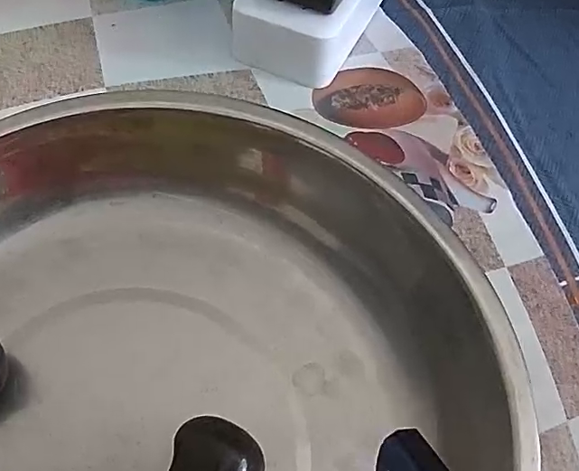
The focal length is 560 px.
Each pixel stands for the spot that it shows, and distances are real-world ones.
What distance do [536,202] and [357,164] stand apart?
9.7 cm

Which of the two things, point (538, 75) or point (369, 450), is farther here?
point (538, 75)

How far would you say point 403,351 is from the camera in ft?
0.57

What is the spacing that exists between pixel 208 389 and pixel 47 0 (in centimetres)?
23.0

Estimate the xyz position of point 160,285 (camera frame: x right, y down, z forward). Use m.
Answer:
(-0.044, 0.017, 0.183)

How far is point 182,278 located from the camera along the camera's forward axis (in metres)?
0.18

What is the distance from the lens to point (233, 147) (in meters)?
0.19

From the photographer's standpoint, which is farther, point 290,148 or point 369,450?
point 290,148

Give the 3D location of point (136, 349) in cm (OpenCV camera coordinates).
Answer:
(-4.9, 3.7, 17.1)

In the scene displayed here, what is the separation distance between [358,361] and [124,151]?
107mm

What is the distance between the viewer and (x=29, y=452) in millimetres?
148

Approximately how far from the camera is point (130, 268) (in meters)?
0.18

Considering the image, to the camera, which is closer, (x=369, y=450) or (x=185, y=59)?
(x=369, y=450)

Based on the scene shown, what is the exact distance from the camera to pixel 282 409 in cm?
16.6

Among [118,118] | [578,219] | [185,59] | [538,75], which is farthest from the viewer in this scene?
[538,75]

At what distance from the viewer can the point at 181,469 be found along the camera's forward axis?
0.14 metres

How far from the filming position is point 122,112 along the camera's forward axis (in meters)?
0.18

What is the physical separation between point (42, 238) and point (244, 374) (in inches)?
3.44

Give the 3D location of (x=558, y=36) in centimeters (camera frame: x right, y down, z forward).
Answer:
(17.1, -12.1, 29.7)

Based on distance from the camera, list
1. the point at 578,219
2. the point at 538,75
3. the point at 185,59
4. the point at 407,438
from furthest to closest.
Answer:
1. the point at 538,75
2. the point at 185,59
3. the point at 578,219
4. the point at 407,438

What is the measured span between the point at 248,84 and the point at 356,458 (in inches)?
6.37

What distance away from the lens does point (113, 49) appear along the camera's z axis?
0.807 ft

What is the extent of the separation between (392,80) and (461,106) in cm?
3.4
